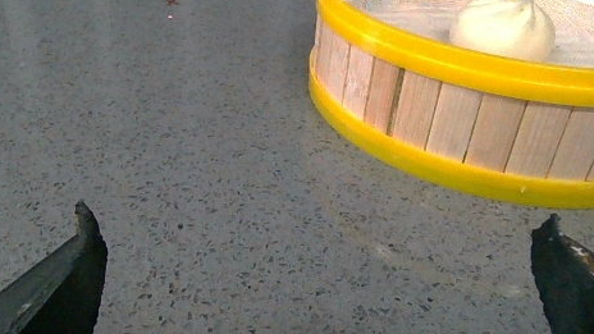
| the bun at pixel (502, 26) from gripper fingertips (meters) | 0.232 |
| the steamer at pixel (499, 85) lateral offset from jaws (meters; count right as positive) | 0.085 |
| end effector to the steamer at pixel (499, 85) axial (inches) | 4.4 |
